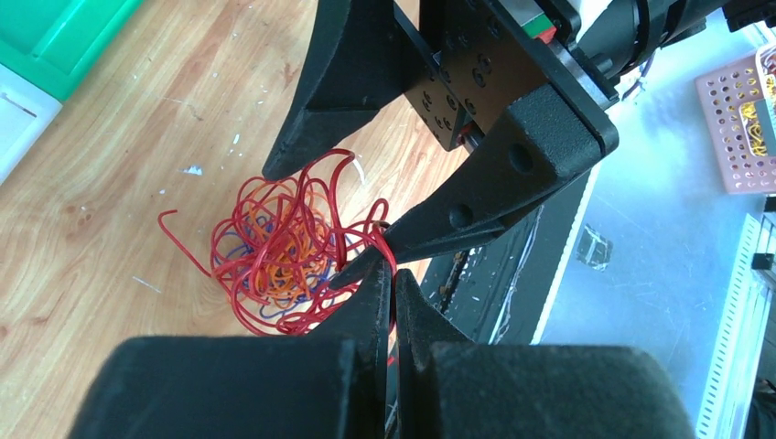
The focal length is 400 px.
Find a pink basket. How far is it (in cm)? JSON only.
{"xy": [728, 87], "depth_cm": 56.2}
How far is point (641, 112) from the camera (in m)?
0.547
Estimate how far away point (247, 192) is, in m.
0.328
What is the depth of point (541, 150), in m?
0.088
